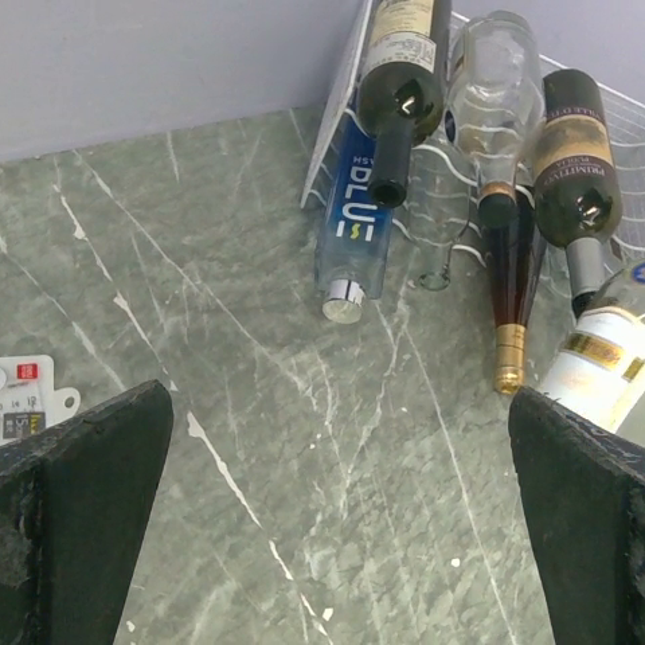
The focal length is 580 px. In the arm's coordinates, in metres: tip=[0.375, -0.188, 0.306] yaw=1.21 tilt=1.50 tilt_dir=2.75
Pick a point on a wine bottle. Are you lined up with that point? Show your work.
Wine bottle: at (403, 67)
Spot straight below the gripper: (189, 591)
Gap right in the picture ~ 0.080 m
Gap up in the picture ~ 0.363 m
Picture right, in the arm's axes = (cos(yaw), sin(yaw)) = (cos(1.21), sin(1.21)) = (0.353, 0.936)
Picture up, in the arm's axes = (-sin(yaw), cos(yaw)) = (-0.936, 0.353)
Move = gap right * picture right + gap up * picture up = 0.080 * (0.353, 0.936) + 0.363 * (-0.936, 0.353) = (-0.312, 0.203) m
Target = tip + move = (0.375, -0.188) + (-0.312, 0.203) = (0.063, 0.015) m
Length of the move = sqrt((-0.312)**2 + 0.203**2) = 0.372 m
Lined up (within 0.02 m)? 0.372 >= 0.02, so no
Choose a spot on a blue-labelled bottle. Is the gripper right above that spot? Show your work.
Blue-labelled bottle: at (352, 245)
Spot straight below the gripper: (189, 591)
Gap right in the picture ~ 0.078 m
Gap up in the picture ~ 0.260 m
Picture right, in the arm's axes = (cos(yaw), sin(yaw)) = (cos(1.21), sin(1.21)) = (0.353, 0.936)
Picture up, in the arm's axes = (-sin(yaw), cos(yaw)) = (-0.936, 0.353)
Move = gap right * picture right + gap up * picture up = 0.078 * (0.353, 0.936) + 0.260 * (-0.936, 0.353) = (-0.216, 0.165) m
Target = tip + move = (0.375, -0.188) + (-0.216, 0.165) = (0.159, -0.023) m
Length of the move = sqrt((-0.216)**2 + 0.165**2) = 0.272 m
Lined up (within 0.02 m)? 0.272 >= 0.02, so no
